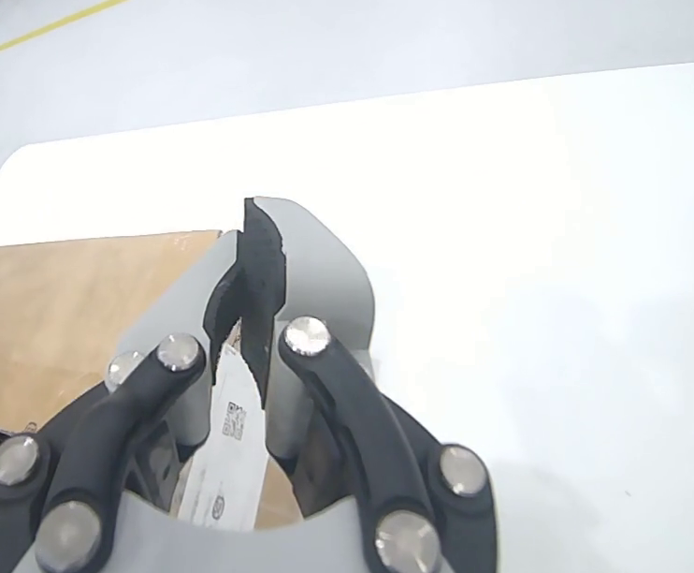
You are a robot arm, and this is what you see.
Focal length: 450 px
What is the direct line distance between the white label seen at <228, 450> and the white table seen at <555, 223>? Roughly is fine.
Roughly 266 mm in a straight line.
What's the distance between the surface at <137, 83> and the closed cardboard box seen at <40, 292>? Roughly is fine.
Roughly 2009 mm.
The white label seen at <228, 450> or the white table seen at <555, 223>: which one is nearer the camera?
Looks like the white label.
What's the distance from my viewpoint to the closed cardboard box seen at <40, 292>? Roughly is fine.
Around 244 mm.
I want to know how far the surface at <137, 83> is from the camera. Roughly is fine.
Maybe 1839 mm.
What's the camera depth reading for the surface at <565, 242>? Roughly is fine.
Close to 333 mm.
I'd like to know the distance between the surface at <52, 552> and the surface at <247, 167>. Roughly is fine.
Roughly 455 mm in a straight line.
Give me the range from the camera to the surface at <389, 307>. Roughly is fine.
355 mm or so.
